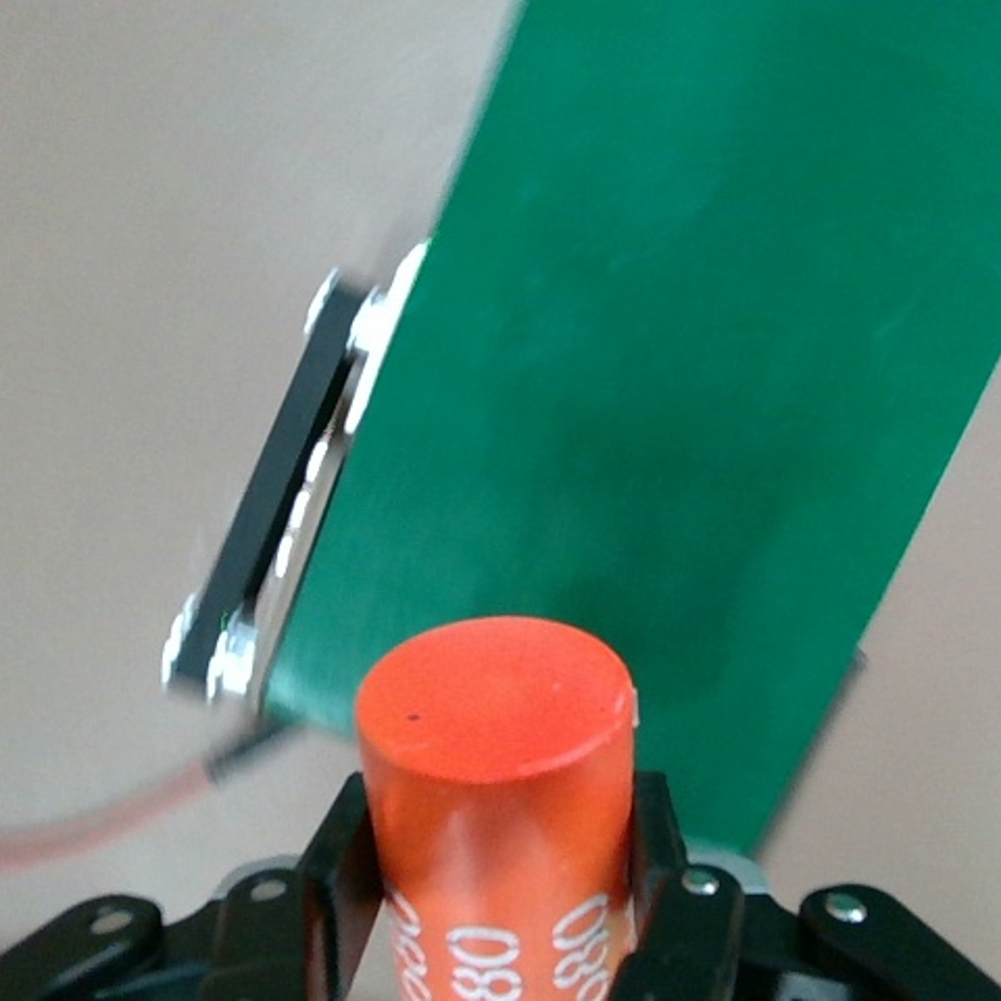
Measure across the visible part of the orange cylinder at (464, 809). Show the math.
Actual span ≈ 4.2 cm
Opposite edges: (370, 809), (630, 809)
Apparent span = 630 − 370 = 260 px
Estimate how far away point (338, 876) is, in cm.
12.4
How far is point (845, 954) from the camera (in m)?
0.098
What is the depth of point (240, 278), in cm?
26.2
